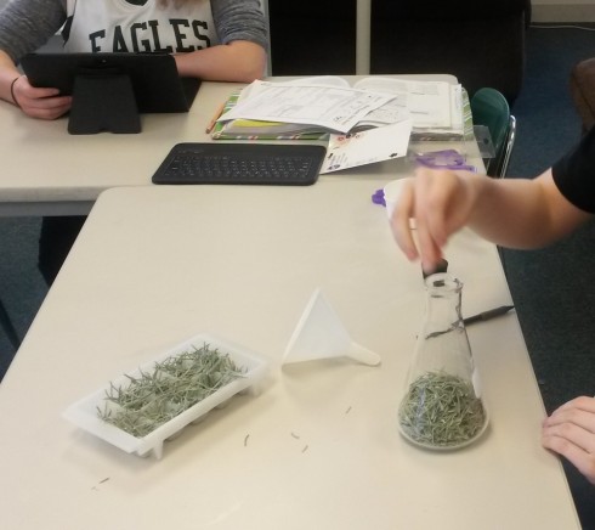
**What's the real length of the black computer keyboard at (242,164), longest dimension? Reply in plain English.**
Roughly 0.8 ft.

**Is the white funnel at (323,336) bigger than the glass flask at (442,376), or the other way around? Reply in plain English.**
The glass flask is physically larger.

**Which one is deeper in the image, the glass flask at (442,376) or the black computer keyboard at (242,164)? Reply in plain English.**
It's the black computer keyboard.

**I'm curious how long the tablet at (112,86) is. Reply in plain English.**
Around 0.9 ft, longest side.

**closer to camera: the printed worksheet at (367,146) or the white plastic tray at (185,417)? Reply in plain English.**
Pretty sure it's the white plastic tray.

